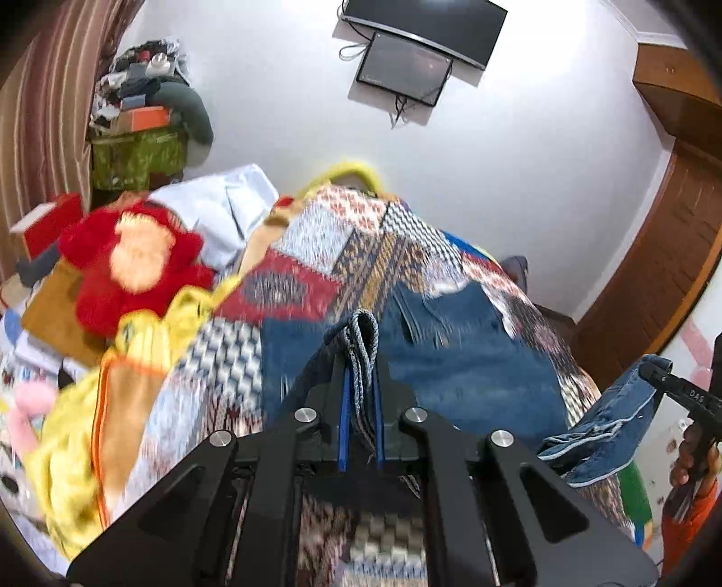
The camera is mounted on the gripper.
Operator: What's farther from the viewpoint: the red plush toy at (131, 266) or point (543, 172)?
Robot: The more distant is point (543, 172).
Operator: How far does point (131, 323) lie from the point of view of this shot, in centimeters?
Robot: About 28.8 centimeters.
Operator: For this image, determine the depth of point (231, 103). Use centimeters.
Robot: About 110.8 centimeters from the camera.
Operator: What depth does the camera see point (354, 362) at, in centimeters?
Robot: Looks like 10.3 centimeters.
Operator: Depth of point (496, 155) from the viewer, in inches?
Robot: It's about 49.7 inches away.
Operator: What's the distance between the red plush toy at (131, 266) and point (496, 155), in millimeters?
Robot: Around 1608 millimeters.
